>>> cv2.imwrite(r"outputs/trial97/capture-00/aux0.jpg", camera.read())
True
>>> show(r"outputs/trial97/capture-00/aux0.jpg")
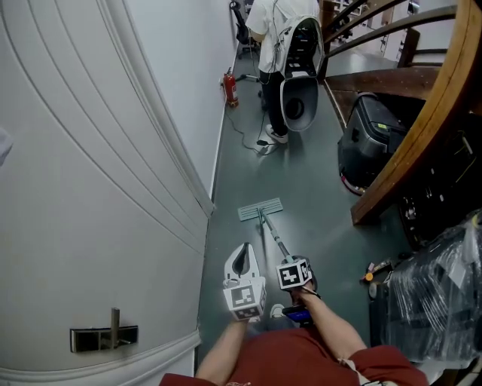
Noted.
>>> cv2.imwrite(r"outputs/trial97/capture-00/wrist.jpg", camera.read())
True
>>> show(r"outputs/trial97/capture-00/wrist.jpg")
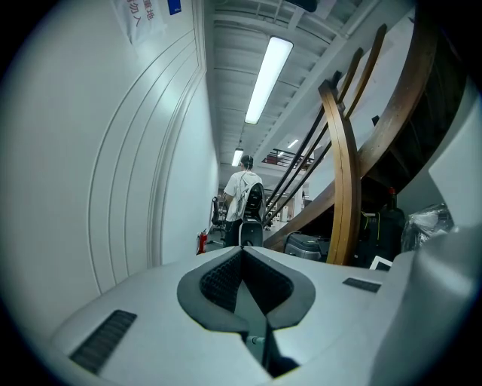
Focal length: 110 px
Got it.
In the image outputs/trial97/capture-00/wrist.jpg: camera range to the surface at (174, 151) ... 0.7 metres
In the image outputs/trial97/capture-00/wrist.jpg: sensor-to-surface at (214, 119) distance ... 2.1 metres
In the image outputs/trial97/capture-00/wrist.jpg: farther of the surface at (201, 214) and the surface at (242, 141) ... the surface at (242, 141)
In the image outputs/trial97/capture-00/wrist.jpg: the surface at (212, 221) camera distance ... 3.9 metres
